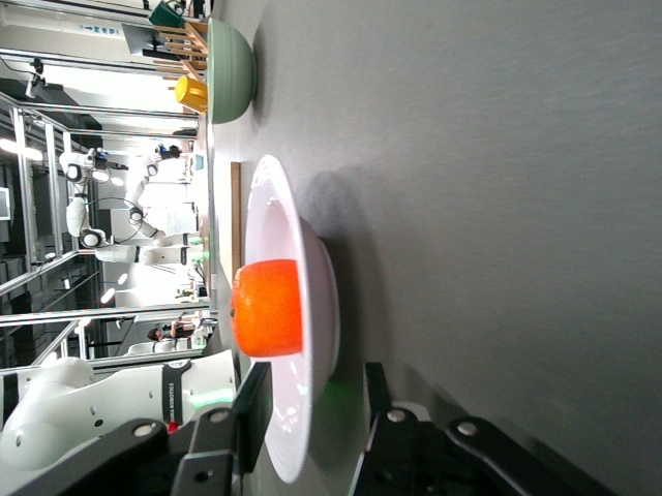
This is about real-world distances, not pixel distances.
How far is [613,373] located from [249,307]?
0.184 m

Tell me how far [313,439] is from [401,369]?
0.513 feet

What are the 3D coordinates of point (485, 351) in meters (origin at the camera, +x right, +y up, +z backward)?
(0.048, -0.032, -0.126)

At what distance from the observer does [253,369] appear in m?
0.153

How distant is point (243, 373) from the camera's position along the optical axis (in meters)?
0.765

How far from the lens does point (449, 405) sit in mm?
142

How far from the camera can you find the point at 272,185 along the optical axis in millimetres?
278

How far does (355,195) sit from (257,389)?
0.119 metres

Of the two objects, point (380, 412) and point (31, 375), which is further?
point (31, 375)

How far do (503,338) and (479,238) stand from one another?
0.104ft

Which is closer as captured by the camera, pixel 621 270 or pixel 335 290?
pixel 621 270

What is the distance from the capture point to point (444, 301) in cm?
14.6

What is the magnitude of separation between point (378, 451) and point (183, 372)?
793 millimetres

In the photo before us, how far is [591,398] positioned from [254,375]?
0.347 ft

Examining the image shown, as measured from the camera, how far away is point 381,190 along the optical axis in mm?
190

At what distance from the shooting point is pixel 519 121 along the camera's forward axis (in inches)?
4.38

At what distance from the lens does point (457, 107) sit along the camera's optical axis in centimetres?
13.6

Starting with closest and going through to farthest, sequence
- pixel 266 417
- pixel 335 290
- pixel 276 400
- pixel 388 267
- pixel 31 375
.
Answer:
pixel 266 417 → pixel 388 267 → pixel 335 290 → pixel 276 400 → pixel 31 375

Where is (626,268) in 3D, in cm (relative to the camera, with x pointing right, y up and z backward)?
(6.3, -0.4, -8.5)

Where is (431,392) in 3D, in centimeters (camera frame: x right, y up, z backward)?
(3.8, -5.5, -15.3)

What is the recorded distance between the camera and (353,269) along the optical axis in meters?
0.224

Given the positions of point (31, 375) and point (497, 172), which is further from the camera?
point (31, 375)

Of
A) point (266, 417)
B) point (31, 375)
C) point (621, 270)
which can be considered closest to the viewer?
point (621, 270)
